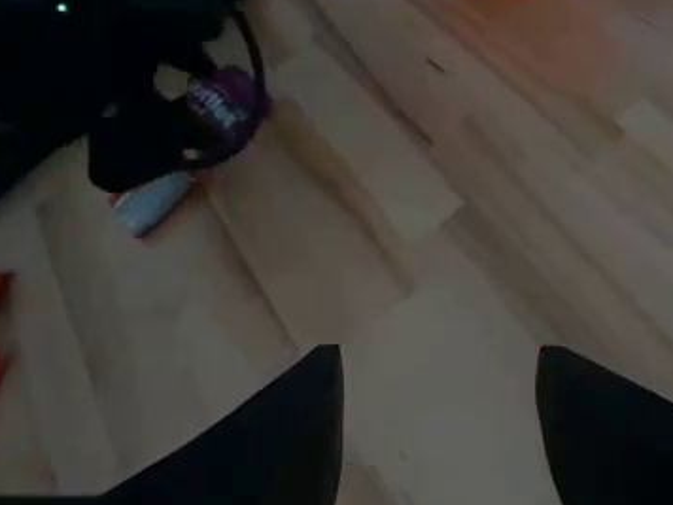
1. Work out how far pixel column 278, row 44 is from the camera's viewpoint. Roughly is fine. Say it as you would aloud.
fifty centimetres
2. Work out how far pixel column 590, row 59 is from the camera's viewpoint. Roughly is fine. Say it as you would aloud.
thirty-seven centimetres
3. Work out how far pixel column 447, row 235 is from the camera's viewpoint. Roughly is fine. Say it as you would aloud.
thirty-six centimetres
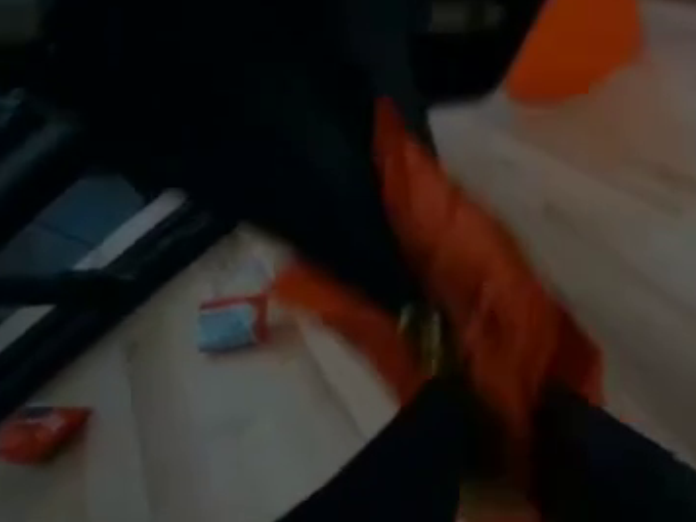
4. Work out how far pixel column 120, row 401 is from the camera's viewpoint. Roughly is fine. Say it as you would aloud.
fifty-one centimetres
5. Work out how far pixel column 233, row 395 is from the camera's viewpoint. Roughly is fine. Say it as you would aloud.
forty-four centimetres
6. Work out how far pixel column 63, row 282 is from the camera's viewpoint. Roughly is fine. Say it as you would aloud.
fifty-seven centimetres
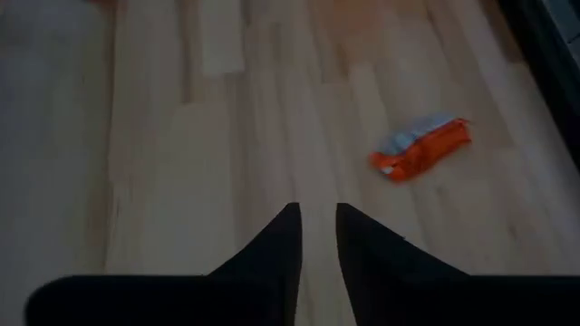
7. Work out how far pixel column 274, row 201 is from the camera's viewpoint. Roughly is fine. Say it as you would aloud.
twenty-five centimetres
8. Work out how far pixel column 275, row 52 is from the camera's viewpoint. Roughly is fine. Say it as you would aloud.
thirty centimetres
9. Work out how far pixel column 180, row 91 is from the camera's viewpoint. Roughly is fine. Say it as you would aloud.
twenty-nine centimetres
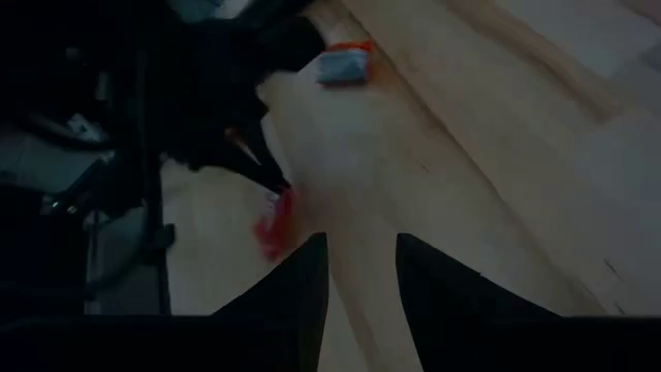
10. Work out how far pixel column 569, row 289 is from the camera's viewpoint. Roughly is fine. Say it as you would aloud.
nineteen centimetres
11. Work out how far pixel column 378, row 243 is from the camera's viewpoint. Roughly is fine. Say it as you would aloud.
twenty-six centimetres
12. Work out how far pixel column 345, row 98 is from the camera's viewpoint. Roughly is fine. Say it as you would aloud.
thirty-three centimetres
